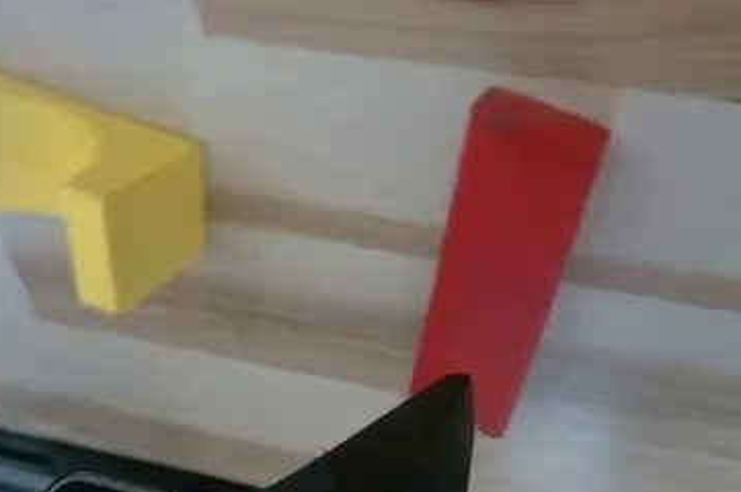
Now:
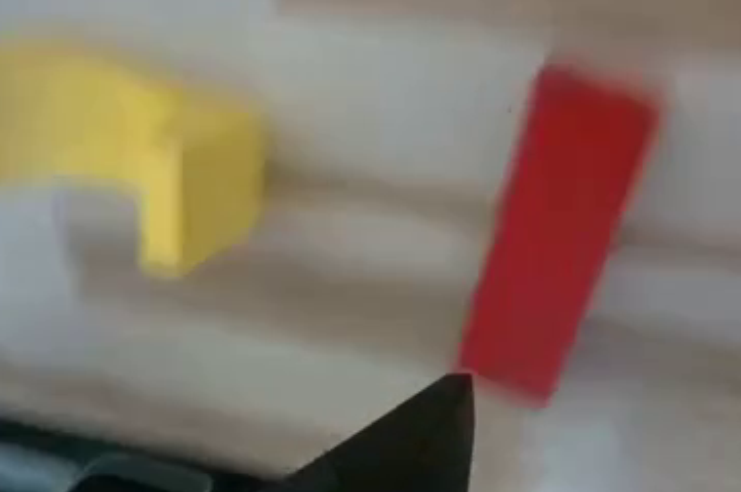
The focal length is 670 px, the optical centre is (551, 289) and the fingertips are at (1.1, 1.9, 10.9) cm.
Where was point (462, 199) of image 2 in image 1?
[406, 232]
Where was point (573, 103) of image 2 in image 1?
[517, 131]
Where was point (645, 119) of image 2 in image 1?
[595, 147]
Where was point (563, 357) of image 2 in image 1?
[520, 385]
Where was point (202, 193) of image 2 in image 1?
[135, 233]
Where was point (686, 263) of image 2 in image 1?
[640, 294]
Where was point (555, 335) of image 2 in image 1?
[511, 361]
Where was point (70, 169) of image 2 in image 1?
[0, 204]
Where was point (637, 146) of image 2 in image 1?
[588, 173]
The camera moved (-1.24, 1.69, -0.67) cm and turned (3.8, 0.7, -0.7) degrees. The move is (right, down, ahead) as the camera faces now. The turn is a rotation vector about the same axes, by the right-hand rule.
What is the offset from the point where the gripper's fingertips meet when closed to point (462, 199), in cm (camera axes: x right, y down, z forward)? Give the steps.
In image 1: (406, 232)
Lens distortion: small
Without the rotation = (406, 232) rotated by (-3.8, -0.7, 0.7) degrees = (398, 275)
Disparity in y = 275 − 199 = 76 px
Pixels from centre = 275 − 289 = -14 px
Depth = (focal length × move down − pixels from centre × move ahead) ÷ disparity = (670 × 1.69 − (-14) × (-0.67)) ÷ 76 = (1132.3 − 9.38) ÷ 76 = 1122.92 ÷ 76 = 14.8 cm
Right of the camera = (x − centre x) × depth ÷ focal length = (462 − 551) × 14.8 ÷ 670 = -2.0 cm
Down from the camera = (y − centre y) × depth ÷ focal length = (199 − 289) × 14.8 ÷ 670 = -2.0 cm
Offset = (right, down, depth) − fingertips = (-2.0, -2.0, 14.8) − (1.1, 1.9, 10.9) = (-3.1, -3.9, 3.9) cm
Is that point where the fingertips would close? no
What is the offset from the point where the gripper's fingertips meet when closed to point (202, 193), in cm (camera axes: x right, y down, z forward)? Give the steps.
In image 1: (135, 233)
Lens distortion: small
Without the rotation = (135, 233) rotated by (-3.8, -0.7, 0.7) degrees = (126, 272)
Disparity in y = 272 − 193 = 79 px
Pixels from centre = 272 − 289 = -17 px
Depth = (focal length × move down − pixels from centre × move ahead) ÷ disparity = (670 × 1.69 − (-17) × (-0.67)) ÷ 79 = (1132.3 − 11.39) ÷ 79 = 1120.91 ÷ 79 = 14.2 cm
Right of the camera = (x − centre x) × depth ÷ focal length = (202 − 551) × 14.2 ÷ 670 = -7.4 cm
Down from the camera = (y − centre y) × depth ÷ focal length = (193 − 289) × 14.2 ÷ 670 = -2.0 cm
Offset = (right, down, depth) − fingertips = (-7.4, -2.0, 14.2) − (1.1, 1.9, 10.9) = (-8.5, -3.9, 3.3) cm
Is that point where the fingertips would close? no
